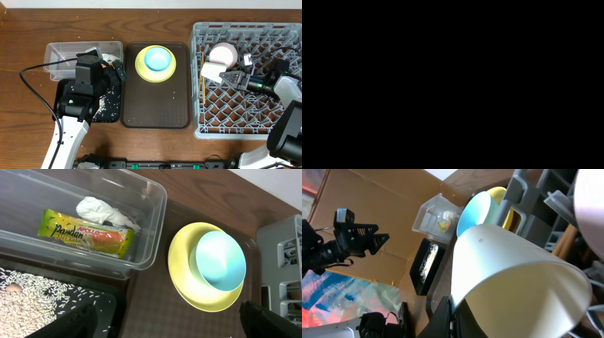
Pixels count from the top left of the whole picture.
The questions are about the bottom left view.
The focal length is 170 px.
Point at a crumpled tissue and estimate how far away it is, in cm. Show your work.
Pixel: (104, 211)
Edge pixels: (78, 204), (137, 224)
Size in pixels = sqrt((137 - 78)**2 + (224 - 204)**2) = 62 px
Actual size ~ 10.3 cm
Depth = focal length * actual size / size in pixels = 170 * 10.3 / 62 = 28.2 cm
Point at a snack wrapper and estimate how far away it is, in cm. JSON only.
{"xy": [85, 234], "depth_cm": 26.8}
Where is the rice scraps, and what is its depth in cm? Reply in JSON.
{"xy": [26, 307], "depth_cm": 22.8}
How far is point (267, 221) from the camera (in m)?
0.507
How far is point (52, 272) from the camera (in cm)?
25.1
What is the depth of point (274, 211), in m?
0.538
